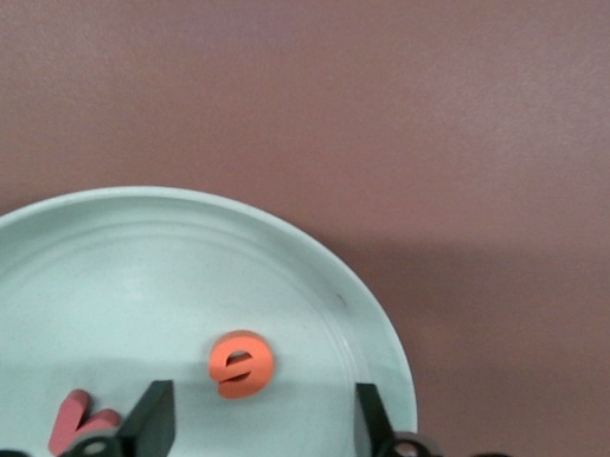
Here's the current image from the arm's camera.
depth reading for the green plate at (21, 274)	160 mm
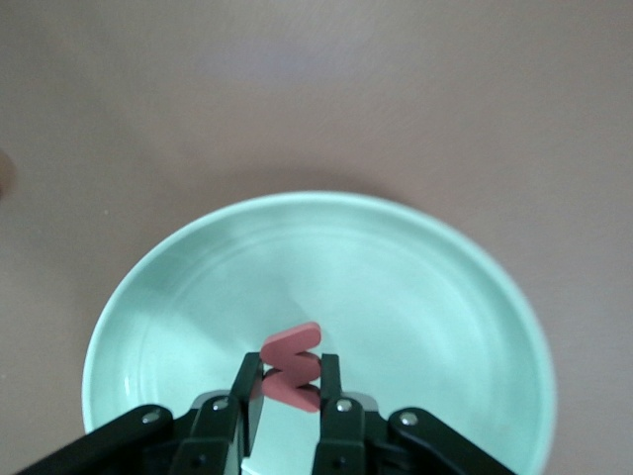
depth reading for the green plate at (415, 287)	169 mm
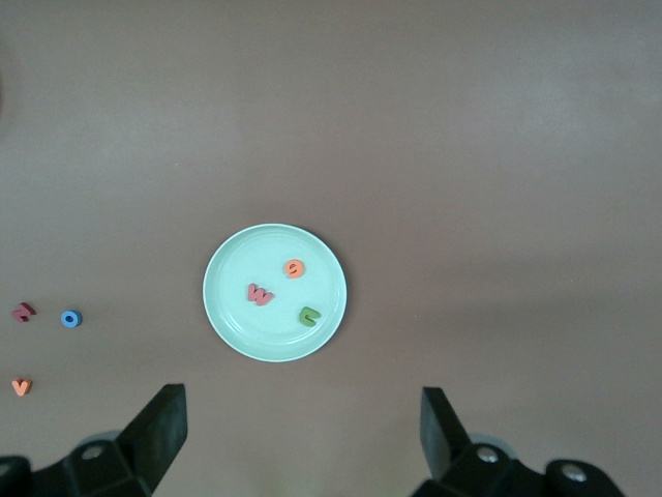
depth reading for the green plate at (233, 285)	572 mm
